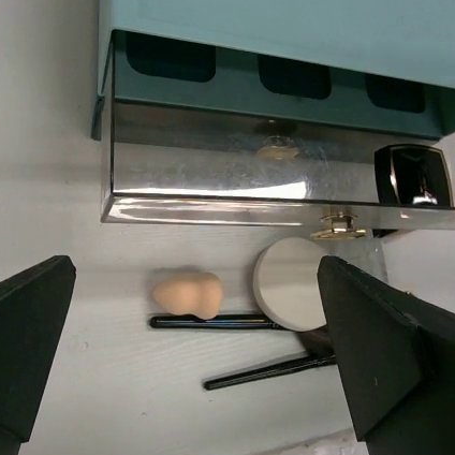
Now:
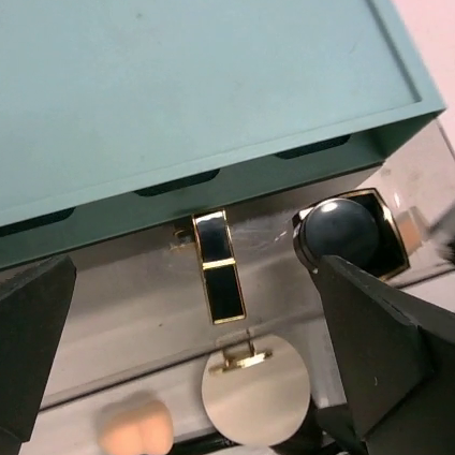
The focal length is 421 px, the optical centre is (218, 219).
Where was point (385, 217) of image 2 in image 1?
[447, 172]
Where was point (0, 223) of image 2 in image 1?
[214, 43]
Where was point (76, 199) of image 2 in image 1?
[275, 50]
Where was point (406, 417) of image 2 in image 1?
on the gripper
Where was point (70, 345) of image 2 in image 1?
[140, 206]
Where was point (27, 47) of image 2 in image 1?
out of view
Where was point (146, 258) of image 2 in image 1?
[221, 156]
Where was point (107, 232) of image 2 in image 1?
[235, 107]
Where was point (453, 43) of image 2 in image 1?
out of view
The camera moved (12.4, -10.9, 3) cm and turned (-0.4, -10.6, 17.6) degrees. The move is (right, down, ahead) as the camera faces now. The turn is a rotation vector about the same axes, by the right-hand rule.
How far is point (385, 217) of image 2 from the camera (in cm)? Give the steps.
Match in image 1: (447, 172)
Lens distortion: small
Corrected for the turn = (447, 172) rotated by (0.4, 10.6, -17.6) degrees = (529, 74)
Disparity in x = 529 - 385 = 144 px
Pixels from centre = 529 - 218 = 311 px
Depth = (focal length · move right - pixels from centre · move ahead) / disparity = (421 · 12.4 - 311 · 3) / 144 = (5220.4 - 933) / 144 = 4287.4 / 144 = 29.8 cm
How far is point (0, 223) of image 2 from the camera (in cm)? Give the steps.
Match in image 1: (214, 43)
Lens distortion: small
Corrected for the turn = (214, 43) rotated by (0.4, 10.6, -17.6) degrees = (237, 37)
Disparity in x = 237 - 0 = 237 px
Pixels from centre = 237 - 218 = 19 px
Depth = (focal length · move right - pixels from centre · move ahead) / disparity = (421 · 12.4 - 19 · 3) / 237 = (5220.4 - 57) / 237 = 5163.4 / 237 = 21.8 cm
